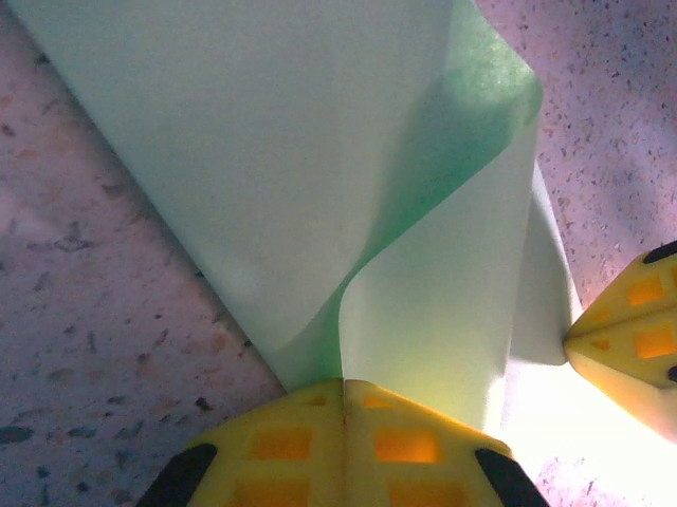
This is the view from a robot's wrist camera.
Which has the lower depth value, the spot at pixel (282, 427) or the spot at pixel (394, 83)? Answer: The spot at pixel (282, 427)
Determine whether the spot at pixel (260, 273) or the spot at pixel (526, 243) is closer to the camera. Answer: The spot at pixel (260, 273)
What's the depth of the spot at pixel (349, 408) in this frame? A rough figure will do. Answer: 0.08 meters
the depth at the spot at pixel (51, 434)? A rough figure will do. Answer: 0.07 meters
Is the spot at pixel (38, 239) nearer than 0.04 meters to the camera or not? Yes or no? Answer: No
need distance the spot at pixel (260, 273) to the spot at pixel (394, 83)
A rough figure will do. Answer: 0.05 meters
